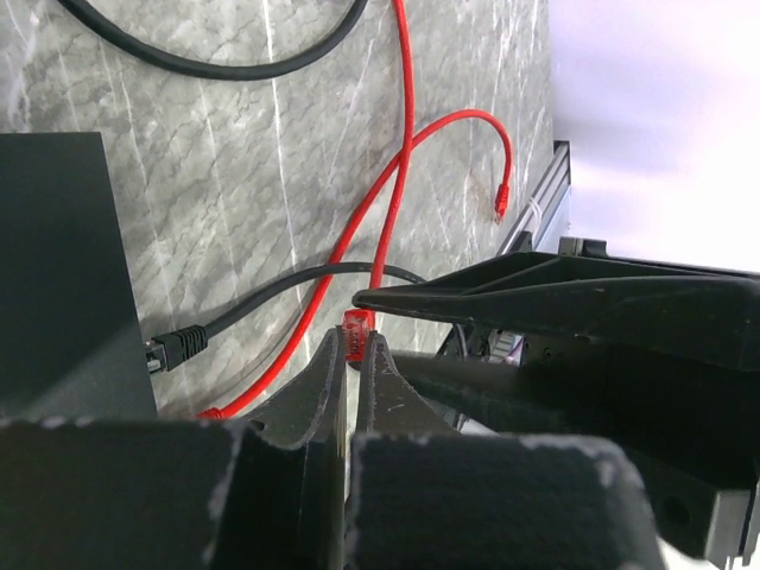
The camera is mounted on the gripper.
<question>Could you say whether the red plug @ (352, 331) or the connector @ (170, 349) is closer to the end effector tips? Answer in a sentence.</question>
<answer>Comparing distances from the fingertips to the red plug @ (352, 331) and to the connector @ (170, 349), the shorter one belongs to the red plug.</answer>
